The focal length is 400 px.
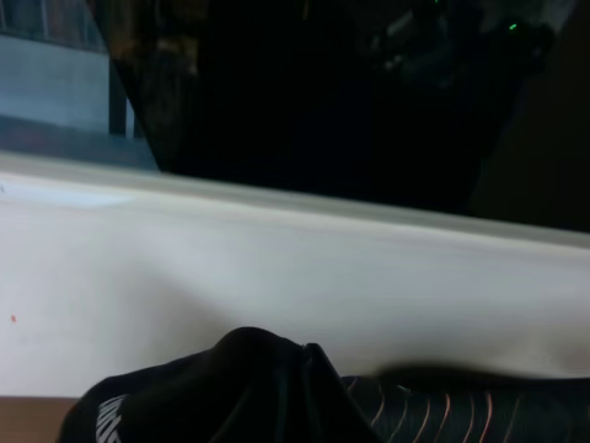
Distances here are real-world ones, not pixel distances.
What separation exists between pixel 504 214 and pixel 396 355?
0.919ft

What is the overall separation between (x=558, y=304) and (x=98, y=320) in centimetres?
70.1

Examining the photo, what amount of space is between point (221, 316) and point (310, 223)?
0.189m

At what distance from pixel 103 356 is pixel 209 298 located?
188 mm

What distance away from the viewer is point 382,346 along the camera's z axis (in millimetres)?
639

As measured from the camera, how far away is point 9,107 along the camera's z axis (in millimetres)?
413

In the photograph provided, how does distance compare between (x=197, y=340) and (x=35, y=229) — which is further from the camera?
(x=197, y=340)

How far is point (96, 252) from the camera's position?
0.477 m

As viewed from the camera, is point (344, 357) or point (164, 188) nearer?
point (164, 188)

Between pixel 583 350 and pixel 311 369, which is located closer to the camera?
pixel 311 369

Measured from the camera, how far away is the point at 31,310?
0.511 meters

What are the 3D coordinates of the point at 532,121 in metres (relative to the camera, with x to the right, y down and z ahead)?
(0.311, -0.131, 0.518)

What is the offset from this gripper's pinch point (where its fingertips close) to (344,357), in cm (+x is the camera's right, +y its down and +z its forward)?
(8.1, 18.5, 54.8)

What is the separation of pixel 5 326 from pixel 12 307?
1.55 inches

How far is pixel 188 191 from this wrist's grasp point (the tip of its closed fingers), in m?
0.400

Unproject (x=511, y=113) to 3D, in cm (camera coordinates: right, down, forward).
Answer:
(27.8, -13.8, 50.8)

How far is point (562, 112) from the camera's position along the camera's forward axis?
1.696ft

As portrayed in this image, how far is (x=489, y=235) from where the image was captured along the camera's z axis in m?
0.560

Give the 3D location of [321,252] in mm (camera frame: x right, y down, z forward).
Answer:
(34, 41, 520)

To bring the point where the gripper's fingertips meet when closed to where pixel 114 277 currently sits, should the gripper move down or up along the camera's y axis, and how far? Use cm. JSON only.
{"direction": "down", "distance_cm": 3.6}

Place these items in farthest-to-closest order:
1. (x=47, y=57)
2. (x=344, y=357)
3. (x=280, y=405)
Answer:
1. (x=344, y=357)
2. (x=47, y=57)
3. (x=280, y=405)

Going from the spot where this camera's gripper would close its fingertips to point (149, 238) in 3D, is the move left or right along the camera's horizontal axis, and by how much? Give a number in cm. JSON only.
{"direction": "left", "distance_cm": 17.3}

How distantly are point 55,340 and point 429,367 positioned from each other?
23.08 inches

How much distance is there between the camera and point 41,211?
0.439 meters

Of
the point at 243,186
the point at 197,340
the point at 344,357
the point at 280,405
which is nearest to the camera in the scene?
the point at 280,405

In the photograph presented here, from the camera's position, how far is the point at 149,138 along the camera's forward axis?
0.453 metres

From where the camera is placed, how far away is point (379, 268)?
0.548 meters
